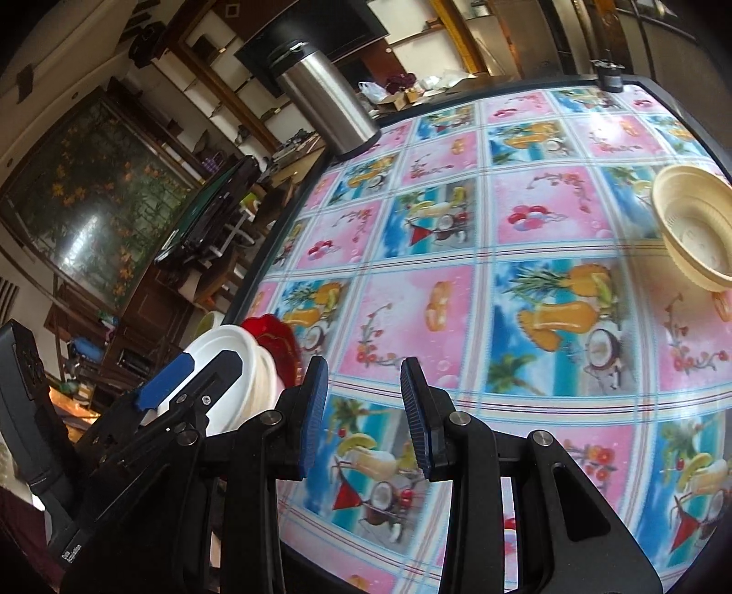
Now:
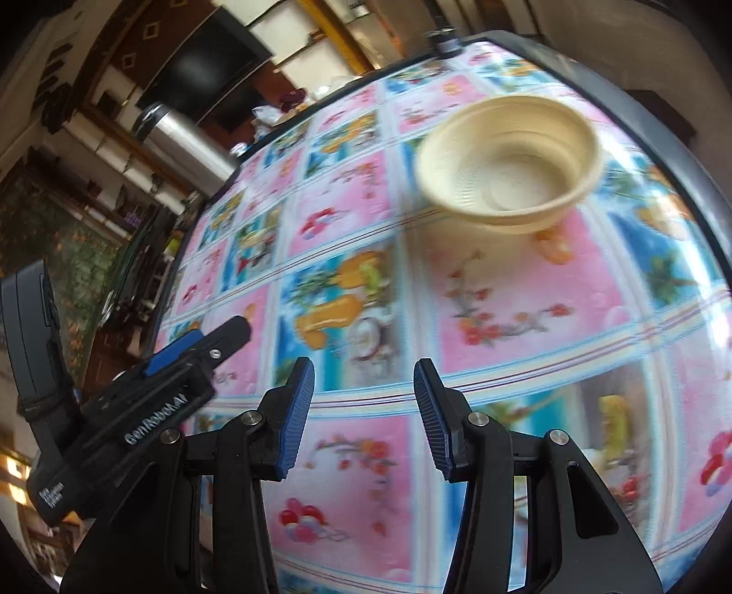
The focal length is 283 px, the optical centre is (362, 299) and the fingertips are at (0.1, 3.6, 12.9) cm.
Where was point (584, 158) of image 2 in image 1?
out of view
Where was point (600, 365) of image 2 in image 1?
out of view
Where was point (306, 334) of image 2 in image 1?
[534, 331]
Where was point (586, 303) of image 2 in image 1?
out of view
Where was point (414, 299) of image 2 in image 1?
[641, 322]
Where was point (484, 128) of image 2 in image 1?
[684, 187]
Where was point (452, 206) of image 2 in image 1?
[684, 249]
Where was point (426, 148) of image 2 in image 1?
[655, 186]
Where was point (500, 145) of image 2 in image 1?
[689, 205]
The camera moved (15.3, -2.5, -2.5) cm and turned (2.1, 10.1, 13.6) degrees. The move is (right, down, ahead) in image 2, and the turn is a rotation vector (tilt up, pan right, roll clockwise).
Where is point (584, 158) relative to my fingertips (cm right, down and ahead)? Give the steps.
Same point in image 1: out of view, so can't triangulate
Estimated depth ≈ 13.9 cm
Right of the camera ≈ 16.2 cm
Down from the camera ≈ -10.3 cm
From the fingertips = (right, down, depth) - fingertips = (16.2, -10.3, 13.9) - (0.1, 3.6, 12.9) = (16.1, -13.9, 1.0) cm
Between the fingers? no
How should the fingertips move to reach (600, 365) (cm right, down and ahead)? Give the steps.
Same point in image 1: out of view, so can't triangulate
Estimated depth ≈ 11.3 cm
Right of the camera ≈ 13.3 cm
Down from the camera ≈ 3.7 cm
From the fingertips = (right, down, depth) - fingertips = (13.3, 3.7, 11.3) - (0.1, 3.6, 12.9) = (13.2, 0.1, -1.6) cm
Between the fingers? no
